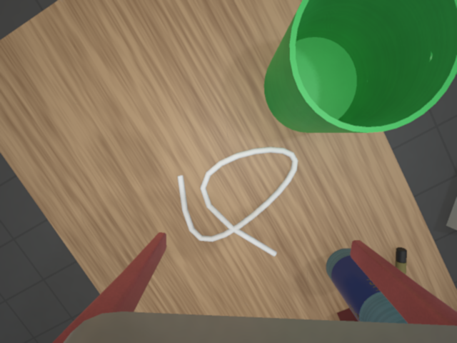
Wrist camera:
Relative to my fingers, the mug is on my right.
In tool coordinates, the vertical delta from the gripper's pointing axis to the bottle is 6.9 cm down.
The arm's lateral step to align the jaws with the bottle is 9.2 cm right.
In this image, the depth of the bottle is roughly 19.9 cm.
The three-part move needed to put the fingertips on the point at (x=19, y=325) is 26.6 cm left, 16.6 cm down and 11.0 cm forward.
